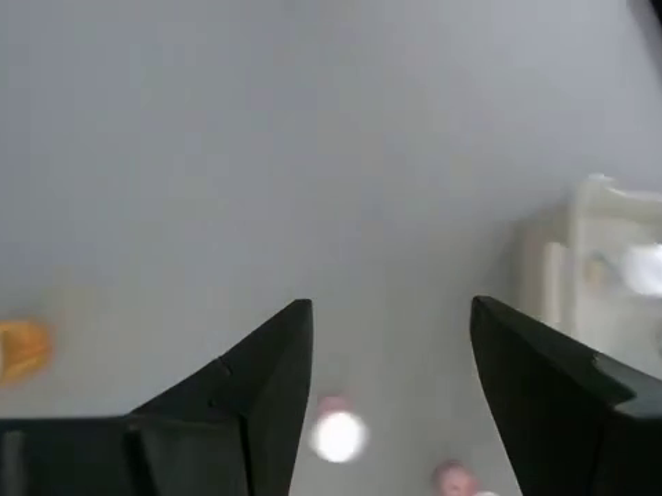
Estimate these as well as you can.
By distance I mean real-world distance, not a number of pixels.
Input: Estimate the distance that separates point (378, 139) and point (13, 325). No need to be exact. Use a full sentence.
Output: Between point (378, 139) and point (13, 325), the distance is 259 mm.
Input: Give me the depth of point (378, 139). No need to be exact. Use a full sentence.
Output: The camera sees point (378, 139) at a depth of 326 mm.
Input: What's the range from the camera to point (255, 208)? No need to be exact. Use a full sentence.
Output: Relative to the camera, point (255, 208) sits at a depth of 313 mm.
